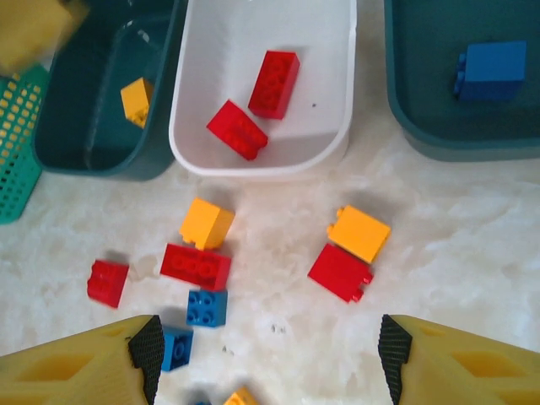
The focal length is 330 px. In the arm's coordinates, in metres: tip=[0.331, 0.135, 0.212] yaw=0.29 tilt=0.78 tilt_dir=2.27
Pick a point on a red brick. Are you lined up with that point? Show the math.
Red brick: pixel (340, 272)
Spot straight below the gripper: (358, 305)
Gap right in the image ≈ -0.008 m
Gap up in the image ≈ 0.025 m
Image right, in the arm's axes = (cos(yaw), sin(yaw)) = (cos(0.29), sin(0.29)) = (0.958, 0.286)
Image up, in the arm's axes = (-sin(yaw), cos(yaw)) = (-0.286, 0.958)
Move = gap right · image right + gap up · image up = -0.008 · (0.958, 0.286) + 0.025 · (-0.286, 0.958) = (-0.015, 0.022) m
New position = tip + move = (0.331, 0.135) + (-0.015, 0.022) = (0.316, 0.157) m
Length of the move = √((-0.015)² + 0.022²) = 0.027 m
Lined up (within 0.02 m)? 0.027 ≥ 0.02, so no
